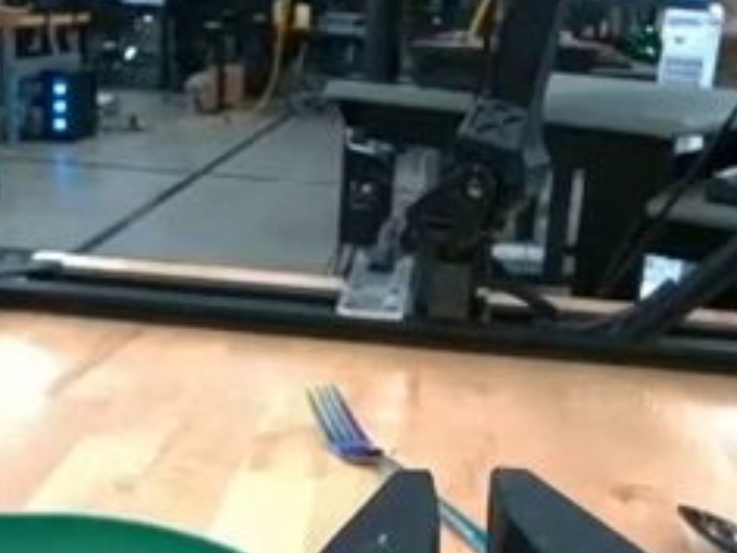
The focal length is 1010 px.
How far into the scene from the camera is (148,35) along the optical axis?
207.67 inches

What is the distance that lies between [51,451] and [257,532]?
0.14 m

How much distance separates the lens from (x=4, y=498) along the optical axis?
19.51 inches

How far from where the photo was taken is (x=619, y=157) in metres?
1.09

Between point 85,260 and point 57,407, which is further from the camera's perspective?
point 85,260

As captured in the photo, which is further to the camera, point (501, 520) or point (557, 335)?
point (557, 335)

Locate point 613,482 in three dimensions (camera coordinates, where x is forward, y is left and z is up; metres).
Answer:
(0.553, -0.136, -0.114)

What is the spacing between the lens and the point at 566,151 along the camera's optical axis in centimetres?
110.1

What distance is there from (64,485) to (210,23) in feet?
16.43

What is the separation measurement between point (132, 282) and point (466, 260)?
0.28 m

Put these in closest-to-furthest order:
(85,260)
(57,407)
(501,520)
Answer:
(501,520), (57,407), (85,260)

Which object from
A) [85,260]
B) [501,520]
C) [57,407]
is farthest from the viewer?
[85,260]

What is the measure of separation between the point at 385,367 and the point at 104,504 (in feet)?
0.87

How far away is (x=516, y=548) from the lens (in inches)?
3.40

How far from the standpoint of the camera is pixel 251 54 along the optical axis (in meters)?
5.31

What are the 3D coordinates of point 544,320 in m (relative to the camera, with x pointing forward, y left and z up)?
(0.787, -0.137, -0.035)

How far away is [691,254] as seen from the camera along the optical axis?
3.332 ft

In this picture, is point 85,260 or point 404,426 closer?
point 404,426

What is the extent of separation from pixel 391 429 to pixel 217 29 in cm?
492.3

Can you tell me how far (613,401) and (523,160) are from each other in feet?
0.59

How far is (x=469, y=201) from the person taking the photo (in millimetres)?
738

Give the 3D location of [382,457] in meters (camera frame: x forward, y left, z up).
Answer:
(0.566, -0.008, -0.102)

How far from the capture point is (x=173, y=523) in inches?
18.99
